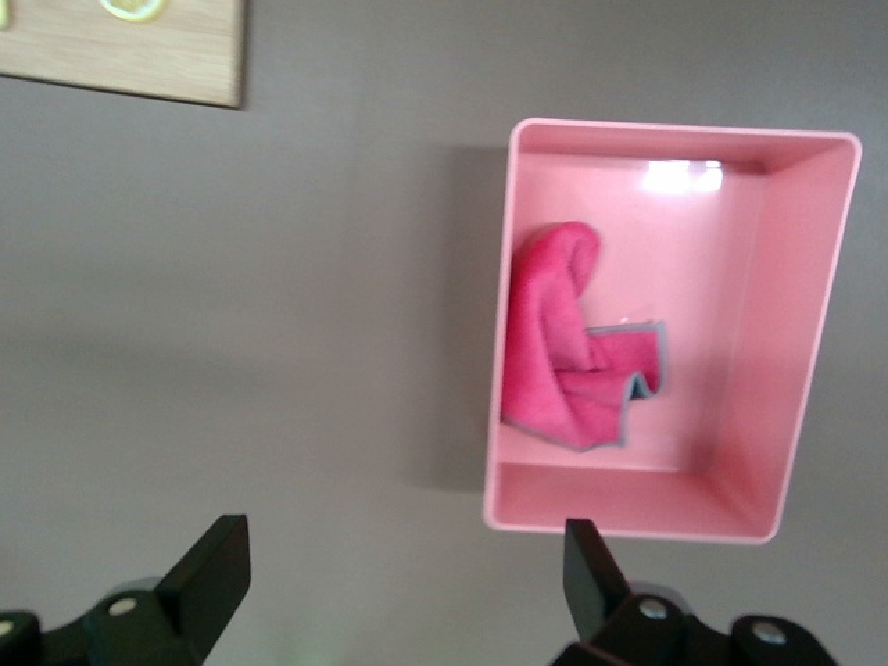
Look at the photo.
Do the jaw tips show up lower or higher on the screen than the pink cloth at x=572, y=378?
Lower.
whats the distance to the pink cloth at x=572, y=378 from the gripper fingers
36.8 cm.
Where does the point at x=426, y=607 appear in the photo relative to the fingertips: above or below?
Below.
